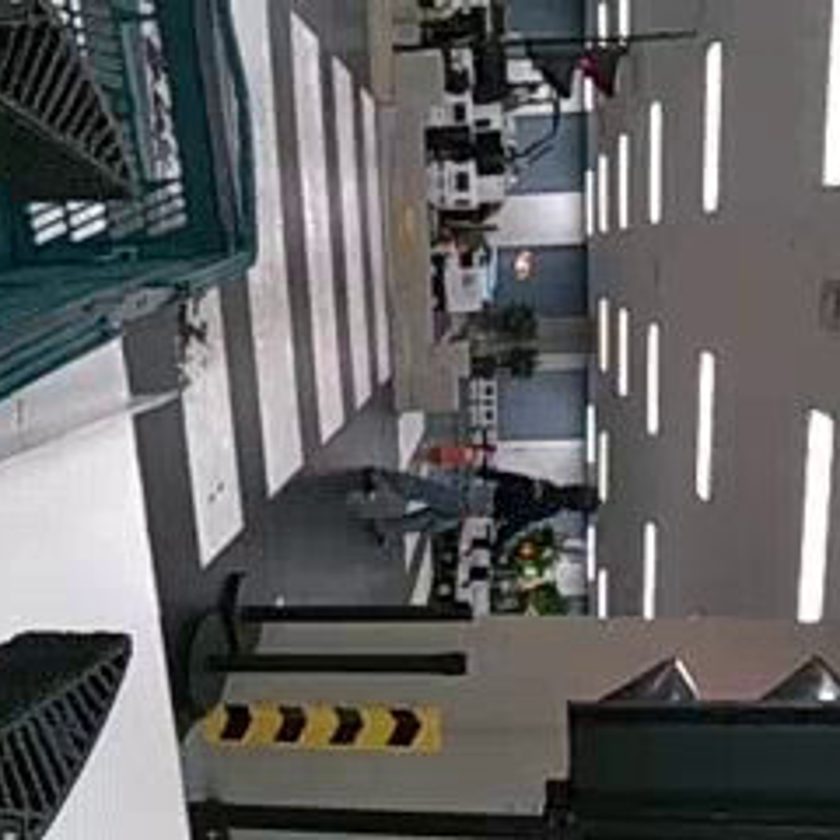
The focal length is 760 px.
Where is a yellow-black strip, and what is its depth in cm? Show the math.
Location: (295, 726)
Edge pixels: (204, 728), (439, 728)
Span in the image = 439 - 204 = 235 px
True span: about 78.2 cm
Distance from the camera = focal length * true span / span in the image = 760 * 78.2 / 235 = 252.9 cm
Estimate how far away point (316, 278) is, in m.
4.134
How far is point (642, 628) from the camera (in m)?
3.007
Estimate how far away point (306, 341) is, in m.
3.898
